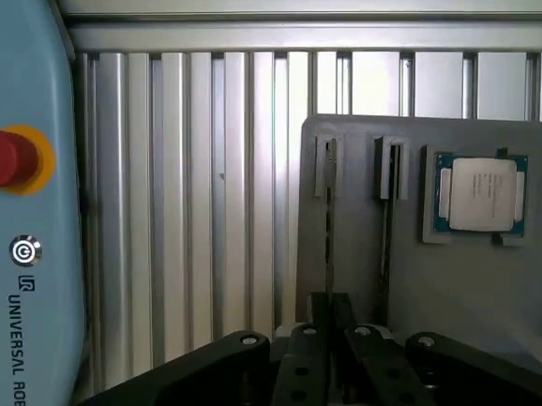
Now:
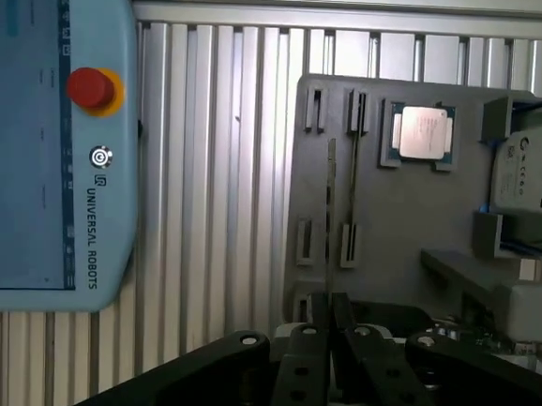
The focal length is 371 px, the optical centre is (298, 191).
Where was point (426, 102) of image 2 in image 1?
[484, 150]
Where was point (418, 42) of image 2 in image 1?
[467, 62]
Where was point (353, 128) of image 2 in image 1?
[384, 196]
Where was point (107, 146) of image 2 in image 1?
[33, 236]
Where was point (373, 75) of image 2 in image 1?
[406, 110]
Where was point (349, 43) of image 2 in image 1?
[371, 68]
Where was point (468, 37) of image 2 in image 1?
[538, 52]
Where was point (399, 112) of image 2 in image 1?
[448, 167]
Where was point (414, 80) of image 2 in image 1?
[464, 115]
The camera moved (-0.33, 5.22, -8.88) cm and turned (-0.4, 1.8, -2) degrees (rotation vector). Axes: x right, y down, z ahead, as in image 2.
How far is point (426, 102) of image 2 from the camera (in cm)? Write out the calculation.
In image 1: (484, 150)
Lens distortion: small
Corrected for the turn = (484, 150) rotated by (0.4, -1.8, 2) degrees = (471, 154)
Parallax in y = 154 − 102 = 52 px
Pixels from centre = 154 − 191 = -37 px
Depth = (focal length × move down − pixels from centre × move ahead) / parallax = (371 × 5.22 − (-37) × (-8.88)) / 52 = (1936.62 − 328.56) / 52 = 1608.06 / 52 = 30.9 cm
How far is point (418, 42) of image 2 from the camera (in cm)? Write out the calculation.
In image 1: (467, 62)
Lens distortion: small
Corrected for the turn = (467, 62) rotated by (0.4, -1.8, 2) degrees = (458, 67)
Parallax in x = 458 − 418 = 40 px
Pixels from centre = 458 − 298 = 160 px
Depth = (focal length × move right − pixels from centre × move ahead) / parallax = (371 × (-0.33) − 160 × (-8.88)) / 40 = (-122.43 − (-1420.8)) / 40 = 1298.37 / 40 = 32.5 cm
